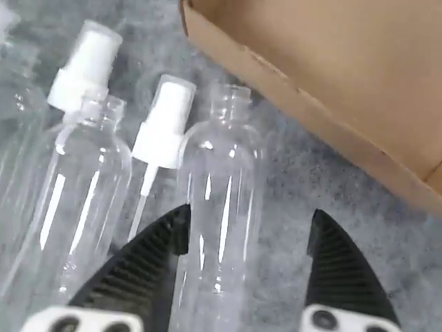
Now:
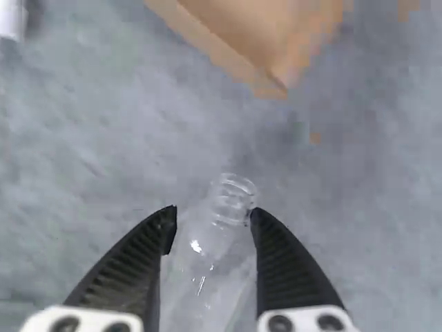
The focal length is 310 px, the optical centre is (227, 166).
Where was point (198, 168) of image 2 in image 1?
hidden
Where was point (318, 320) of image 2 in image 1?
on the gripper
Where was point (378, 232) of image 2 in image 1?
out of view
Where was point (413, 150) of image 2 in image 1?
out of view
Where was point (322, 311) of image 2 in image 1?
on the gripper
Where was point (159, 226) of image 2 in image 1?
on the gripper
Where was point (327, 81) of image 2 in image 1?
out of view
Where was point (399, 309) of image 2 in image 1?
out of view
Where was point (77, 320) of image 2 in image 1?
on the gripper
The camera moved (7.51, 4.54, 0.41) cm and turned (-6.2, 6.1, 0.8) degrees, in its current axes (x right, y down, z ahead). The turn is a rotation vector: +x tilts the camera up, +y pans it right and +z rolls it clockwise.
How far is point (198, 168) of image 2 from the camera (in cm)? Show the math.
Same point in image 1: hidden, so can't triangulate
Depth by eye ≈ 18.5 cm
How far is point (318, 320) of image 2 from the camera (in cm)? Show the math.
Same point in image 1: it moves with the camera, so can't triangulate
Depth by eye ≈ 7.8 cm
